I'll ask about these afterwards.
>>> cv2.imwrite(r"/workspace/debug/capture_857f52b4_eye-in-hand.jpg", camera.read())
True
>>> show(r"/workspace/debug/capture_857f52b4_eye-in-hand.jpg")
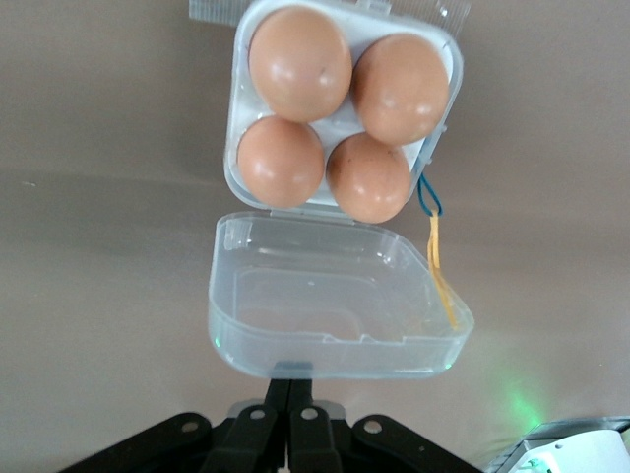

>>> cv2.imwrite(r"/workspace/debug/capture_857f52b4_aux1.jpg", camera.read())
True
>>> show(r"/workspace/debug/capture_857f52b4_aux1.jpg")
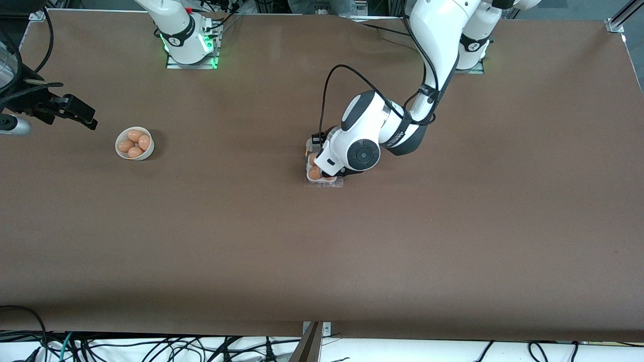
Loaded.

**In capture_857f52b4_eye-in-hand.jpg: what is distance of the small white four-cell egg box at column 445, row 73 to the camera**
6.4 inches

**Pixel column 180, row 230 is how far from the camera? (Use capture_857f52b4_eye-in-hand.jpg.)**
9.9 inches

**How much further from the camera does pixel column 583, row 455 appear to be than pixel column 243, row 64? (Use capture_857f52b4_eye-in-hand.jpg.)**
16.1 inches

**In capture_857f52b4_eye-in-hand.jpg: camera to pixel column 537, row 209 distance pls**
11.1 inches

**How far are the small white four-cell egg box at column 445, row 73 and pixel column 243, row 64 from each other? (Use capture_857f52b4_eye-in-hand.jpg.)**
3.4 inches

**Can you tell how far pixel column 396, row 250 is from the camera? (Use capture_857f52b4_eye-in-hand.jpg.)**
9.1 inches

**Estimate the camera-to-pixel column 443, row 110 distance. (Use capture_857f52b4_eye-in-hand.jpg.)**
6.7 inches

